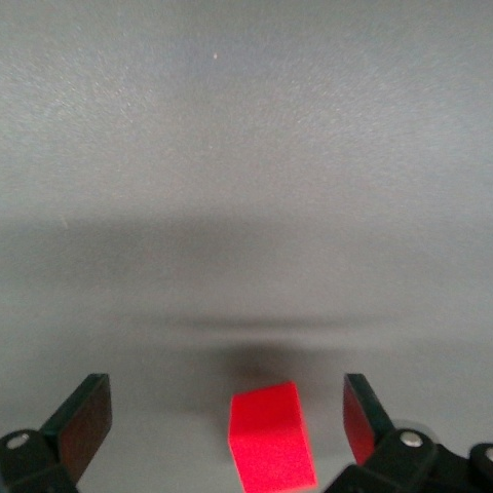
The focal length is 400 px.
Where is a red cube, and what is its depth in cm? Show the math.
Location: (268, 437)
Edge pixels: (231, 449), (306, 433)
Span in pixels = sqrt((306 - 231)**2 + (449 - 433)**2) = 77 px
Actual span ~ 3.4 cm
Depth = focal length * actual span / span in pixels = 400 * 3.4 / 77 = 17.7 cm
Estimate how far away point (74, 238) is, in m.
0.20
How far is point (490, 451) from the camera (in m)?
0.10
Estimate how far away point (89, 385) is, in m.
0.14
